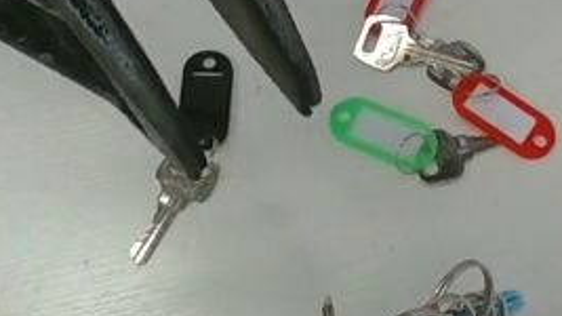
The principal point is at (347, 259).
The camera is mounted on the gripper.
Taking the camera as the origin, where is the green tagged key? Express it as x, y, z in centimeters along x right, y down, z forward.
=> (1.1, -5.5, 35.0)
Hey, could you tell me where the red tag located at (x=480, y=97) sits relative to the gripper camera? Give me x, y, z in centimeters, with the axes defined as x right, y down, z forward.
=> (5.7, -6.9, 35.2)
